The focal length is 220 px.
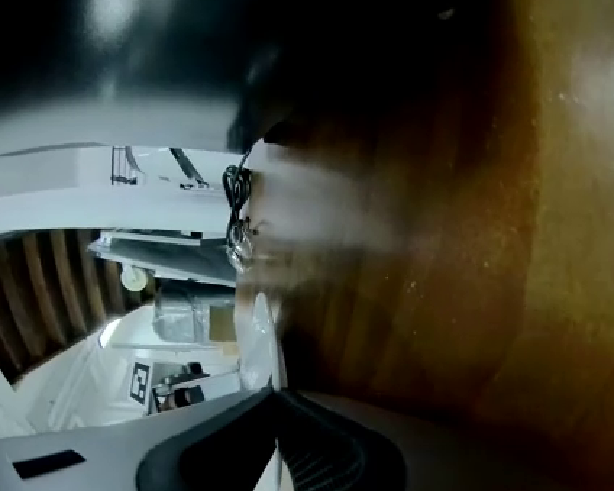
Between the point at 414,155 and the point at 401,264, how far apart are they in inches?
1.56

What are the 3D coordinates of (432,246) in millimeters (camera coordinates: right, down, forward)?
(41, 0, 68)

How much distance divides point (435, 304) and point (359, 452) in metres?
0.052

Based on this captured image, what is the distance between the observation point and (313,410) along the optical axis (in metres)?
0.076

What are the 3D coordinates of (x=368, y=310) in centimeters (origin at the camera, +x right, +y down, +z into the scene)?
(2.8, 2.8, 9.3)

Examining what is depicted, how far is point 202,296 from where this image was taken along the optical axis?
197.7 centimetres

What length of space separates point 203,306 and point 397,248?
2.198 m

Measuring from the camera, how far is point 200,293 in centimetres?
198.9

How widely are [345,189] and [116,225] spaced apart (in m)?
1.206

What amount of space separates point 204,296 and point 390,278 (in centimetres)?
222.9

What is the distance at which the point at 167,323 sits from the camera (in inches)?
70.01

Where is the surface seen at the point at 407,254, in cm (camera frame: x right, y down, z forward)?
(3.6, 0.2, 7.7)

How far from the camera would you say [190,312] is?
6.061 ft

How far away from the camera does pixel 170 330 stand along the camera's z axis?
1.807 metres

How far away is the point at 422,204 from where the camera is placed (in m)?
0.073

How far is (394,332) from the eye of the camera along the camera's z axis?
7.8 cm

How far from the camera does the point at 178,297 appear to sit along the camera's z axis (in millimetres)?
1893
